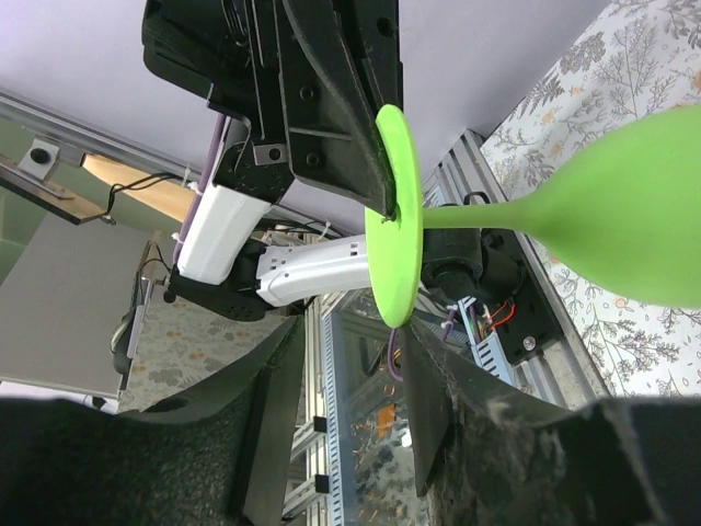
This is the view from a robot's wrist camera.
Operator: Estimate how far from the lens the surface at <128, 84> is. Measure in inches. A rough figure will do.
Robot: 24
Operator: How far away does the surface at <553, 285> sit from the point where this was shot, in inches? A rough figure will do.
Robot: 19
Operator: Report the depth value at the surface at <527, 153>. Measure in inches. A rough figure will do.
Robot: 23
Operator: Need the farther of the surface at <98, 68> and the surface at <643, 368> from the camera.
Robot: surface at <98, 68>
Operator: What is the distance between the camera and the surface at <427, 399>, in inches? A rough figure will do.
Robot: 4
